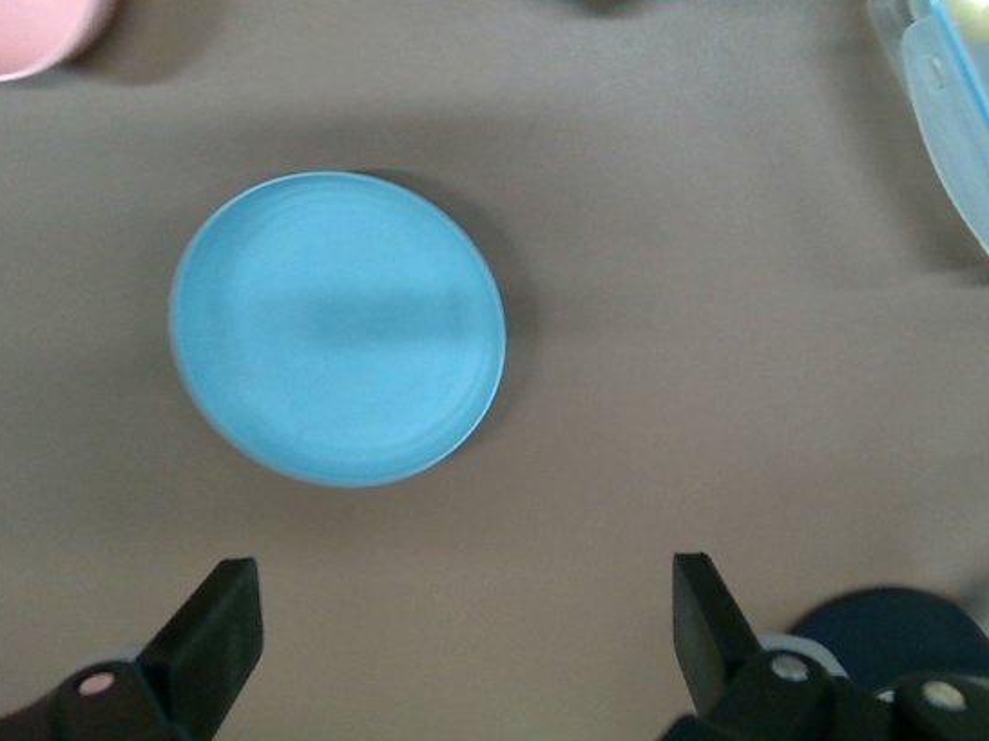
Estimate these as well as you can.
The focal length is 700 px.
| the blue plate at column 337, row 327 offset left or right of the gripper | 9.8 centimetres to the left |
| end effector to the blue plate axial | 28.0 centimetres |
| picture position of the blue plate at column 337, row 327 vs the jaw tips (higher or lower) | higher |
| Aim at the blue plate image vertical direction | up |
